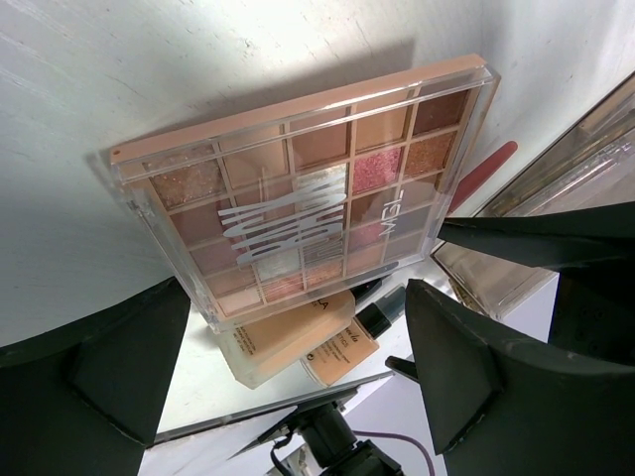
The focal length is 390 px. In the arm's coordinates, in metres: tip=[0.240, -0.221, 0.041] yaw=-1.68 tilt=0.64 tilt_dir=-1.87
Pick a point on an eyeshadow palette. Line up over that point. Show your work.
Eyeshadow palette: at (274, 207)
Going straight down, the gripper lands at: (284, 270)
Gap right in the picture ≈ 0.001 m
Gap up in the picture ≈ 0.037 m
Picture right, in the arm's axes = (cos(yaw), sin(yaw)) = (cos(-1.68), sin(-1.68)) = (-0.109, -0.994)
Picture up, in the arm's axes = (-sin(yaw), cos(yaw)) = (0.994, -0.109)
Move = gap right · picture right + gap up · picture up = 0.001 · (-0.109, -0.994) + 0.037 · (0.994, -0.109) = (0.037, -0.005) m
Target = tip + move = (0.240, -0.221) + (0.037, -0.005) = (0.277, -0.226) m
Distance to move = √(0.037² + (-0.005)²) = 0.037 m
Lined up to begin with (within 0.02 m)? 0.037 ≥ 0.02, so no
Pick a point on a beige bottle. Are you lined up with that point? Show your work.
Beige bottle: at (259, 349)
Going straight down, the gripper lands at: (284, 270)
Gap right in the picture ≈ -0.021 m
Gap up in the picture ≈ -0.049 m
Picture right, in the arm's axes = (cos(yaw), sin(yaw)) = (cos(-1.68), sin(-1.68)) = (-0.109, -0.994)
Picture up, in the arm's axes = (-sin(yaw), cos(yaw)) = (0.994, -0.109)
Move = gap right · picture right + gap up · picture up = -0.021 · (-0.109, -0.994) + (-0.049) · (0.994, -0.109) = (-0.046, 0.026) m
Target = tip + move = (0.240, -0.221) + (-0.046, 0.026) = (0.194, -0.195) m
Distance to move = √((-0.046)² + 0.026²) = 0.053 m
Lined up (within 0.02 m)? 0.053 ≥ 0.02, so no
